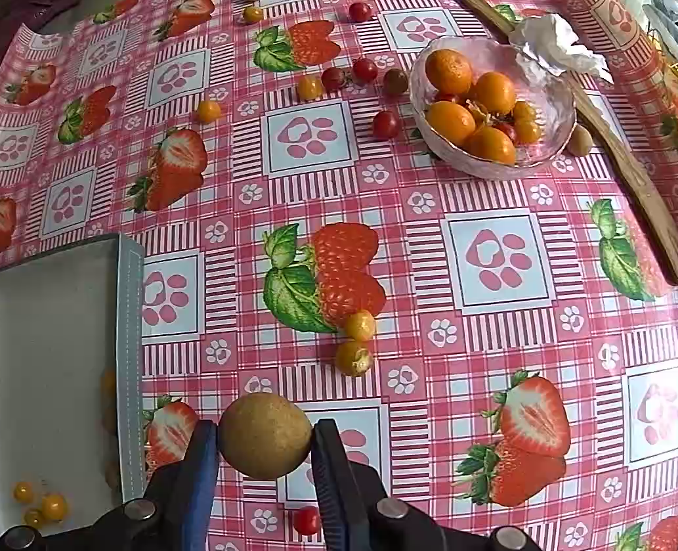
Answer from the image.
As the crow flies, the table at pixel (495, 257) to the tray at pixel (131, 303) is 269 mm.
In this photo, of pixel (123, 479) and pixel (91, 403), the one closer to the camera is pixel (123, 479).
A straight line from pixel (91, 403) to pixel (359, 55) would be 390 mm long.
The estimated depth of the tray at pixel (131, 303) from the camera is 276 mm.
